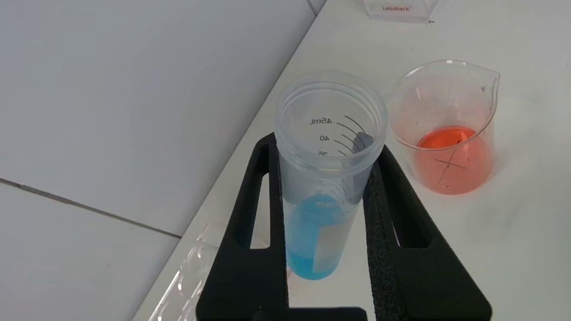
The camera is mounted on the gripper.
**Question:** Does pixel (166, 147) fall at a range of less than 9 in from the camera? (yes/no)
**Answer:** No.

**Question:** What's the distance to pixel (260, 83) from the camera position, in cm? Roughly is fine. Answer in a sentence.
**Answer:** In this image, the depth of pixel (260, 83) is roughly 49 cm.

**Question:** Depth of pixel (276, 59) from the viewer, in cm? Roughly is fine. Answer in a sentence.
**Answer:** In camera coordinates, pixel (276, 59) has a depth of 50 cm.

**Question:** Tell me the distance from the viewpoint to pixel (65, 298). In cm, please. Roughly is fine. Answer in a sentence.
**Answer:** The camera sees pixel (65, 298) at a depth of 38 cm.

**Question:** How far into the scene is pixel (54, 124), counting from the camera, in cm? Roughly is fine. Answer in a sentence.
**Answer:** In this image, the depth of pixel (54, 124) is roughly 32 cm.

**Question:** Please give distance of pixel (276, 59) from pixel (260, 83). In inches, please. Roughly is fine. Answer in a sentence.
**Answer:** The real-world distance between pixel (276, 59) and pixel (260, 83) is approximately 2 in.

